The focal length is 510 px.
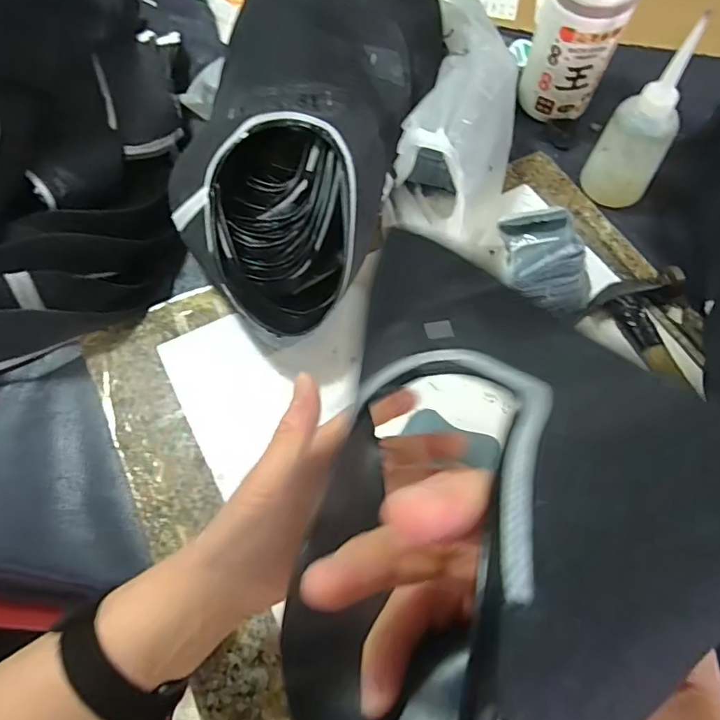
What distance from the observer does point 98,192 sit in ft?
1.607

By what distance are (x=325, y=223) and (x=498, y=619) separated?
0.351 meters

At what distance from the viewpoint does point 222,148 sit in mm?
419

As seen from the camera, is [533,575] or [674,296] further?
[674,296]

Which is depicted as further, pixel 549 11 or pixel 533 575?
pixel 549 11

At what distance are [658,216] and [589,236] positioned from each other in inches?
3.44

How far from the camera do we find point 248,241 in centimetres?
41.0

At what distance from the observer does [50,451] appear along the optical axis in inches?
16.54

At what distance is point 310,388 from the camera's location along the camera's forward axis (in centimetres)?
25.0

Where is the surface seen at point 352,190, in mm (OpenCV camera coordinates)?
(-6, -138, 413)

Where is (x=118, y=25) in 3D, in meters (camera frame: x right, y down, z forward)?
(-0.238, -0.331, 0.511)

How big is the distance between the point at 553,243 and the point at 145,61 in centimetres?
44.6

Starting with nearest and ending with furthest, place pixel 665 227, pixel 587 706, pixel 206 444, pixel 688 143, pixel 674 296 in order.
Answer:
1. pixel 587 706
2. pixel 206 444
3. pixel 674 296
4. pixel 665 227
5. pixel 688 143

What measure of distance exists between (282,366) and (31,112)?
315 mm

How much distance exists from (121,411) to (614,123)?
50.2 cm

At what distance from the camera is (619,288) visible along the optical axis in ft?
1.453

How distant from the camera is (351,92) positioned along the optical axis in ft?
1.355

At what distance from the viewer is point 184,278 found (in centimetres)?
49.0

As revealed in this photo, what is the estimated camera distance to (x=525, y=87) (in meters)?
0.558

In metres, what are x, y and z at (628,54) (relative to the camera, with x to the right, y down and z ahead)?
(0.345, -0.394, 0.636)

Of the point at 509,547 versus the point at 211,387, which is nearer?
the point at 509,547

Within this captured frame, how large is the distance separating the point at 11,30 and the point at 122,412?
313 mm

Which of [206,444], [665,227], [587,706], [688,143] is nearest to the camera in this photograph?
[587,706]
